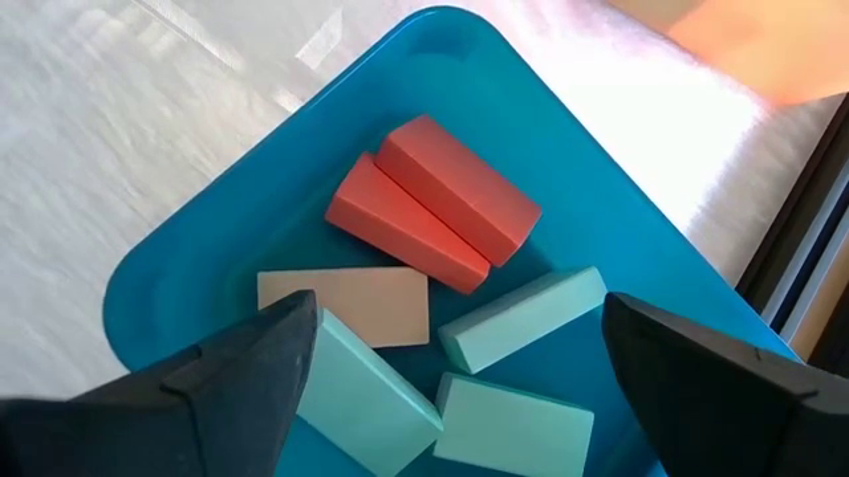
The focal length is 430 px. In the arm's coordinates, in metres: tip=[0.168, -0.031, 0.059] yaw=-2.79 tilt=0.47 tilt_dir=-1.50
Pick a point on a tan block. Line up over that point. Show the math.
Tan block: at (376, 297)
Going straight down, the gripper lands at: (432, 300)
Error right in the picture: about -0.020 m
Error up in the picture: about 0.002 m
Picture right, in the arm's axes = (cos(yaw), sin(yaw)) = (cos(-2.79), sin(-2.79)) = (-0.939, -0.344)
Picture up, in the arm's axes = (-sin(yaw), cos(yaw)) = (0.344, -0.939)
Move = error right * picture right + error up * picture up = -0.020 * (-0.939, -0.344) + 0.002 * (0.344, -0.939) = (0.019, 0.005) m
New position = tip + move = (0.168, -0.031) + (0.019, 0.005) = (0.187, -0.026) m
Distance to move = sqrt(0.019^2 + 0.005^2) = 0.01965 m
Lined up before the move (within 0.02 m)? 0.01965 < 0.02, so yes
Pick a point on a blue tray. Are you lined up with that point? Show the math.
Blue tray: at (443, 70)
Going straight down, the gripper lands at: (432, 300)
Error right in the picture: about -0.001 m
Error up in the picture: about 0.075 m
Picture right, in the arm's axes = (cos(yaw), sin(yaw)) = (cos(-2.79), sin(-2.79)) = (-0.939, -0.344)
Picture up, in the arm's axes = (-sin(yaw), cos(yaw)) = (0.344, -0.939)
Move = error right * picture right + error up * picture up = -0.001 * (-0.939, -0.344) + 0.075 * (0.344, -0.939) = (0.027, -0.070) m
New position = tip + move = (0.168, -0.031) + (0.027, -0.070) = (0.195, -0.101) m
Distance to move = sqrt(0.027^2 + (-0.070)^2) = 0.075 m
Lined up (within 0.02 m)? 0.075 >= 0.02, so no
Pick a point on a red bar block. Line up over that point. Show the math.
Red bar block: at (373, 211)
Going straight down, the gripper lands at: (432, 300)
Error right in the picture: about -0.022 m
Error up in the picture: about 0.032 m
Picture right, in the arm's axes = (cos(yaw), sin(yaw)) = (cos(-2.79), sin(-2.79)) = (-0.939, -0.344)
Picture up, in the arm's axes = (-sin(yaw), cos(yaw)) = (0.344, -0.939)
Move = error right * picture right + error up * picture up = -0.022 * (-0.939, -0.344) + 0.032 * (0.344, -0.939) = (0.032, -0.022) m
New position = tip + move = (0.168, -0.031) + (0.032, -0.022) = (0.200, -0.053) m
Distance to move = sqrt(0.032^2 + (-0.022)^2) = 0.039 m
Lined up before the move (within 0.02 m)? 0.039 >= 0.02, so no
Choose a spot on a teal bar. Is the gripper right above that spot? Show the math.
Teal bar: at (518, 432)
Going straight down, the gripper lands at: (432, 300)
Error right in the picture: about 0.033 m
Error up in the picture: about -0.049 m
Picture right, in the arm's axes = (cos(yaw), sin(yaw)) = (cos(-2.79), sin(-2.79)) = (-0.939, -0.344)
Picture up, in the arm's axes = (-sin(yaw), cos(yaw)) = (0.344, -0.939)
Move = error right * picture right + error up * picture up = 0.033 * (-0.939, -0.344) + (-0.049) * (0.344, -0.939) = (-0.048, 0.035) m
New position = tip + move = (0.168, -0.031) + (-0.048, 0.035) = (0.120, 0.004) m
Distance to move = sqrt((-0.048)^2 + 0.035^2) = 0.059 m
Lined up (within 0.02 m)? 0.059 >= 0.02, so no
